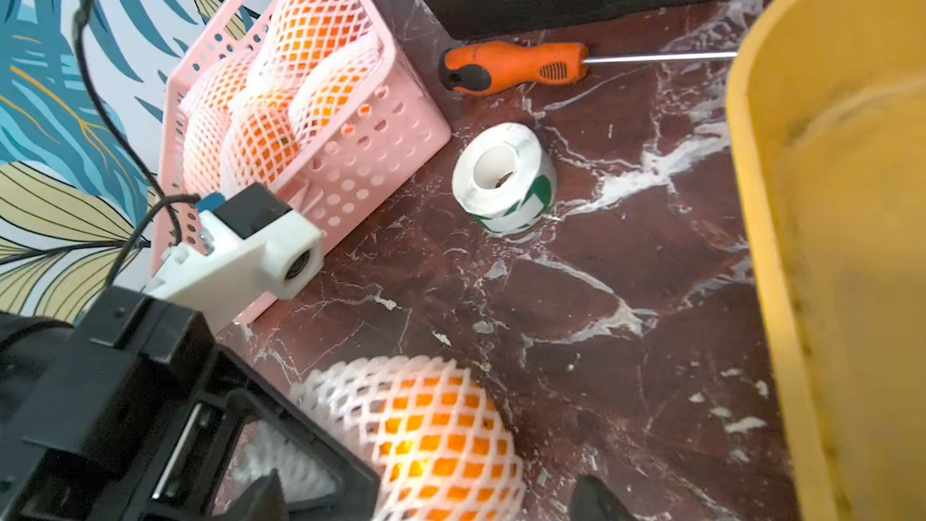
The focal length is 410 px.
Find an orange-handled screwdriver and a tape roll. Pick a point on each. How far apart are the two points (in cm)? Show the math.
Orange-handled screwdriver: pixel (513, 66), depth ≈ 25.7 cm
Tape roll: pixel (504, 177), depth ≈ 23.3 cm
Difference in the image plane ≈ 6.9 cm
Depth difference = 25.7 − 23.3 = 2.4 cm
Straight-line distance = √(difference in the image plane² + depth difference²) = √(6.9² + 2.4²) = 7.3 cm
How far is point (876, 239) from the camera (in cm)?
14.7
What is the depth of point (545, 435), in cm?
19.4
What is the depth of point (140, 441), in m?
0.13
